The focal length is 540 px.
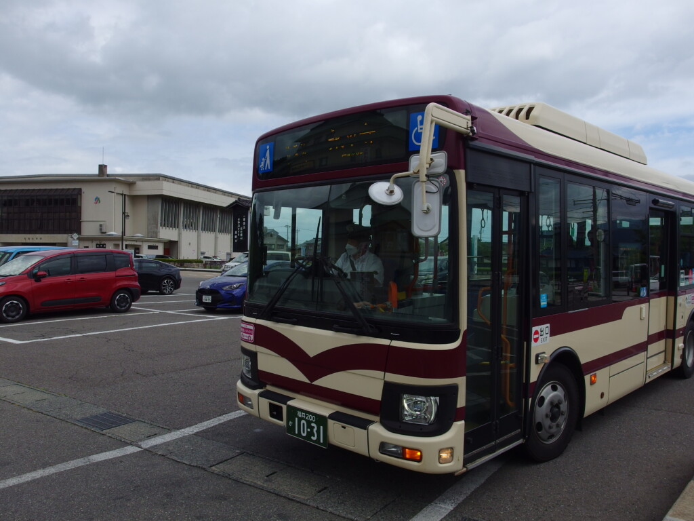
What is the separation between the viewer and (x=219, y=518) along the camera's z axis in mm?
3627

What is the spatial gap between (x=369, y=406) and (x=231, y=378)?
4377 millimetres

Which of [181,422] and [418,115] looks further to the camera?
[181,422]

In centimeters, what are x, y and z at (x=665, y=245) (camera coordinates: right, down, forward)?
(407, -19, 691)

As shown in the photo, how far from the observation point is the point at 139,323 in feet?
43.1

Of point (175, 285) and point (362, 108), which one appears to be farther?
point (175, 285)

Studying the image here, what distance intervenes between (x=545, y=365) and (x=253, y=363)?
241 cm

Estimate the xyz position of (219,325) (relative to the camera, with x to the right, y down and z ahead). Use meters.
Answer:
(-3.03, 1.54, 12.91)

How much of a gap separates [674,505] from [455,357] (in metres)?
1.78

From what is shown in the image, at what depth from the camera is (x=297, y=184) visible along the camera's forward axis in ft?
14.5

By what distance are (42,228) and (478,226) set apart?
3307 inches

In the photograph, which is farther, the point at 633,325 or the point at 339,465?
the point at 633,325

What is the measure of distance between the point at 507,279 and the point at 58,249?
14112mm

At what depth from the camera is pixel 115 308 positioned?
14953mm

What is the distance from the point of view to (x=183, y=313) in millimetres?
15125

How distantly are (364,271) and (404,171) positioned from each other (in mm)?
757

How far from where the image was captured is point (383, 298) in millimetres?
3758

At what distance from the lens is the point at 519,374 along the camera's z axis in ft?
13.8

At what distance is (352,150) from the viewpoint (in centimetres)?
410

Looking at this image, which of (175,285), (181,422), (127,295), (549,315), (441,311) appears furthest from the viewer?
(175,285)

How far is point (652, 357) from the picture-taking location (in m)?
6.41

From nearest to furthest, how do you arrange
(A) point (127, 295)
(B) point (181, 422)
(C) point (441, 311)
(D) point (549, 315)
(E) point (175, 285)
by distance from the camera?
1. (C) point (441, 311)
2. (D) point (549, 315)
3. (B) point (181, 422)
4. (A) point (127, 295)
5. (E) point (175, 285)

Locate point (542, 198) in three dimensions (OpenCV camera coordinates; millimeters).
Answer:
(1617, -513, 4477)
